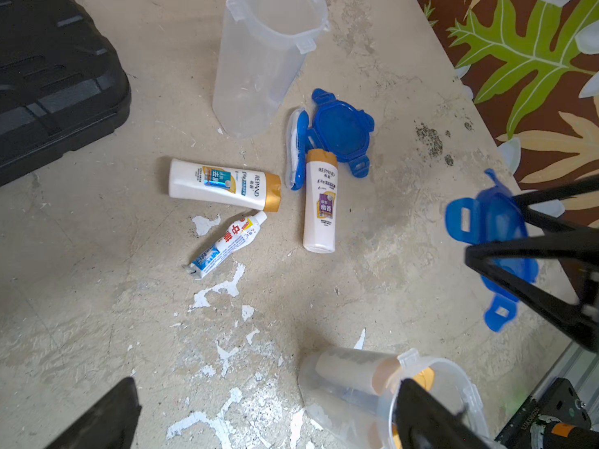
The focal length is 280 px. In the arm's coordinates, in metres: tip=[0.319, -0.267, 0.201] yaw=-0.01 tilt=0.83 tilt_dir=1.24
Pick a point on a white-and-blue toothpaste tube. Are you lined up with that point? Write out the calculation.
White-and-blue toothpaste tube: pixel (243, 230)
Where the gripper would land if lowered straight down: (205, 355)
Offset right in the image ≈ 0.030 m
Offset up in the image ≈ 0.116 m
Image right, in the arm's axes = (cos(yaw), sin(yaw)) = (cos(-0.01), sin(-0.01)) = (1.000, -0.010)
Image up, in the arm's axes = (-sin(yaw), cos(yaw)) = (0.010, 1.000)
Move = offset right · image right + offset up · image up = 0.030 · (1.000, -0.010) + 0.116 · (0.010, 1.000) = (0.031, 0.116) m
New position = tip + move = (0.319, -0.267) + (0.031, 0.116) = (0.350, -0.151) m
Length of the move = √(0.031² + 0.116²) = 0.120 m
Lined up (within 0.02 m)? 0.120 ≥ 0.02, so no
